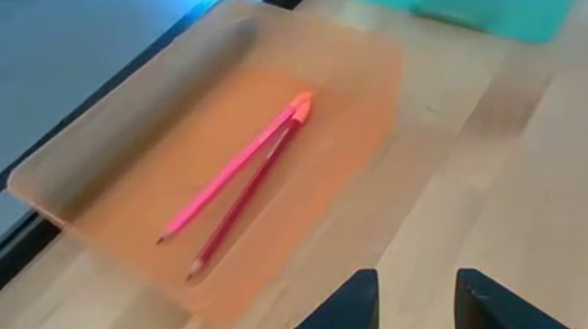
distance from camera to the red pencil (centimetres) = 44.8
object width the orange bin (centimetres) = 25.5
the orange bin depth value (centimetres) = 42.4
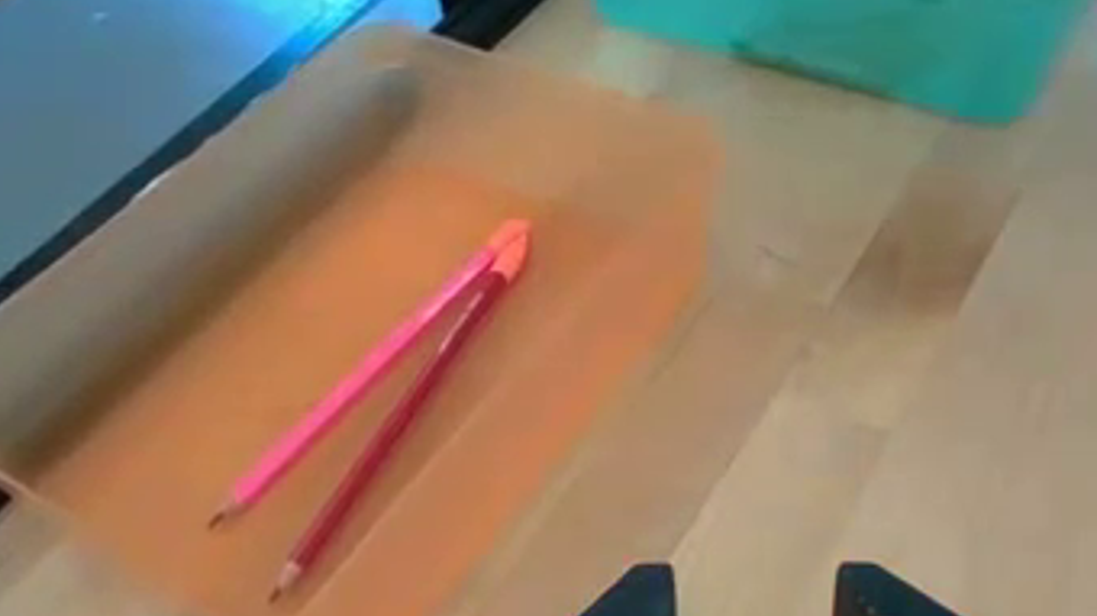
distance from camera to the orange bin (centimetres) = 42.5
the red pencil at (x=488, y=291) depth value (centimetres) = 44.7
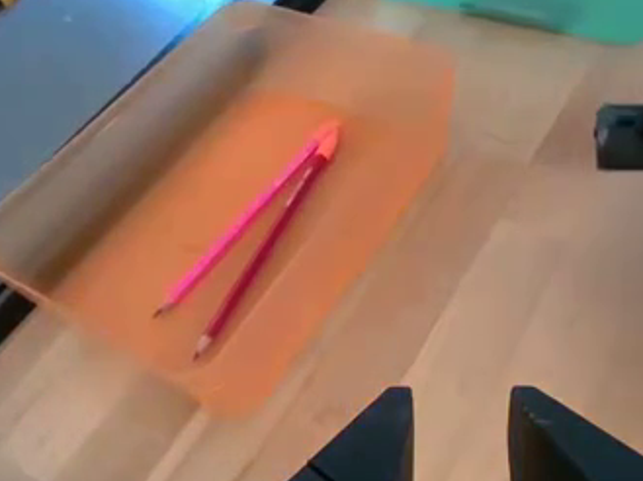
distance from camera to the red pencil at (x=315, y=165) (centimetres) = 43.6
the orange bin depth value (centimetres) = 42.9
